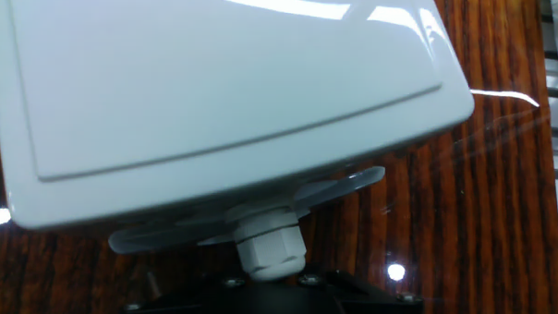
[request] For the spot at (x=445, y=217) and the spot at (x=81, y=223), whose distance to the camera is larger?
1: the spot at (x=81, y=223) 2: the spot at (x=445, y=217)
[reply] 2
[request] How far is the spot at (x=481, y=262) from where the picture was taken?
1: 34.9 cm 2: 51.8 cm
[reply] 1
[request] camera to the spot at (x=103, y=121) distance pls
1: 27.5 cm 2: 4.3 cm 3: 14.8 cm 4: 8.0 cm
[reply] 3
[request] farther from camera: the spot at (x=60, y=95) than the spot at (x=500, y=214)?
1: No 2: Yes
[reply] 1
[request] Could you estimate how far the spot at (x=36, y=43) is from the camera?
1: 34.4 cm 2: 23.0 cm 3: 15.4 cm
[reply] 3
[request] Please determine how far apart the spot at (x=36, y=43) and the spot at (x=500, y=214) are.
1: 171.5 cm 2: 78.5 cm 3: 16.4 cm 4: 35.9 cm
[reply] 4
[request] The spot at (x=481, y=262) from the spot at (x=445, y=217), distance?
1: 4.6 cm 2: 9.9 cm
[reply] 1
